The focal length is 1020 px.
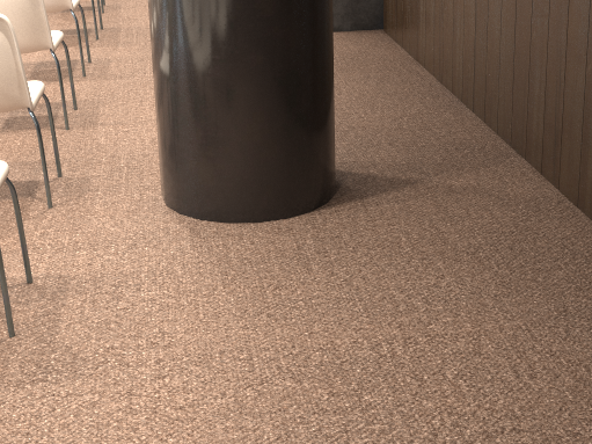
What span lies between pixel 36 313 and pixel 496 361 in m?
1.58

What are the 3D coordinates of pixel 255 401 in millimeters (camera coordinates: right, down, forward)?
(-119, 522, 3029)

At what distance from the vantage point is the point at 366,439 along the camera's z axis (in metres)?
2.84

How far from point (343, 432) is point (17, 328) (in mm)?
1257

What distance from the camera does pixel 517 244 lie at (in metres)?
4.03

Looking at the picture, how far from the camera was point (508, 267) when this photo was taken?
3.83m

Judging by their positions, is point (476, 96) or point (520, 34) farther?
point (476, 96)

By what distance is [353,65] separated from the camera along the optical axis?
686 centimetres

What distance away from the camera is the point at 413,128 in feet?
18.0

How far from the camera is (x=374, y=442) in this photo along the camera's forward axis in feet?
9.27

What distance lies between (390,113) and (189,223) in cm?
186

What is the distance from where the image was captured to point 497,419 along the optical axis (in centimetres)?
291

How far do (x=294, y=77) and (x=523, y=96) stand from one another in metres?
1.35

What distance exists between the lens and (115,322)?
350 cm

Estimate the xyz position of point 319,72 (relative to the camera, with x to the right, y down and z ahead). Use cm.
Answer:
(10, -63, 423)

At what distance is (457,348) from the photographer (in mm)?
3284

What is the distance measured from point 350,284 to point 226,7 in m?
1.19

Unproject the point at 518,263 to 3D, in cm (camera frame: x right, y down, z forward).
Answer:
(84, 15, 386)

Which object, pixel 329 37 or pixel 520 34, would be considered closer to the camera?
pixel 329 37

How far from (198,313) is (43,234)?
3.36 ft

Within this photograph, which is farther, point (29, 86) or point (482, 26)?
point (482, 26)

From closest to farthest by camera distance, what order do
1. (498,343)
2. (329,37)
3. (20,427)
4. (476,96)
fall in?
(20,427) → (498,343) → (329,37) → (476,96)

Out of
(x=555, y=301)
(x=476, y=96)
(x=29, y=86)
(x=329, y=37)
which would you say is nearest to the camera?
(x=555, y=301)
